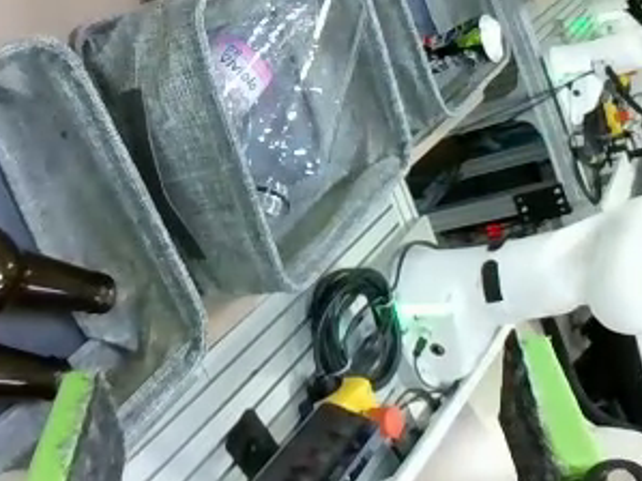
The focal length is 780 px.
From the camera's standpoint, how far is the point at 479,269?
3.316 ft

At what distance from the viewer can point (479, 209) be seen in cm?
232.4

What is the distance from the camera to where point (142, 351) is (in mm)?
494

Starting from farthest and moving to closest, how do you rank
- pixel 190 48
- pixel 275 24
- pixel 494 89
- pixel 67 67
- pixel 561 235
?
pixel 494 89
pixel 561 235
pixel 275 24
pixel 190 48
pixel 67 67

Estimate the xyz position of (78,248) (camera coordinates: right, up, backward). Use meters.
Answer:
(-0.154, -0.006, -0.479)

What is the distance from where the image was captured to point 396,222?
1.14 meters

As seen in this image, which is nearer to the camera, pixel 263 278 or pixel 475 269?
pixel 263 278

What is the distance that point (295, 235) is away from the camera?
0.64m

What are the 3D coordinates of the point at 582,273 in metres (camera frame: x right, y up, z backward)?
(0.334, -0.046, -0.958)

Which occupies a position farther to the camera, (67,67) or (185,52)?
(185,52)

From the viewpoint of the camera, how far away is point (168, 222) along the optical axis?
53.8cm

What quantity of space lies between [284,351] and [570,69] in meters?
1.42

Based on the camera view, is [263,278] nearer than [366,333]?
Yes

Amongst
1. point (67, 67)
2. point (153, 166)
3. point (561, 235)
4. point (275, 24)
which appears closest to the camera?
point (67, 67)

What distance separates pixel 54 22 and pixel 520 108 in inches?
64.75

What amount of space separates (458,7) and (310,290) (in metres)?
0.43

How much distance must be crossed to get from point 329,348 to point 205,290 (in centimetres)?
38.7

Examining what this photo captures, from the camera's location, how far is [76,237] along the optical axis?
47.8 centimetres

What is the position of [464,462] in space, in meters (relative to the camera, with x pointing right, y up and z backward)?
(0.204, -0.314, -1.059)

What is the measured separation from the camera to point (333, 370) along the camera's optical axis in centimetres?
92.9

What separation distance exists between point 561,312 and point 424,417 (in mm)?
251

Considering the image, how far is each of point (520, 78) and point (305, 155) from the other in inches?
53.83

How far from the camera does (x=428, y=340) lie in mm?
1046
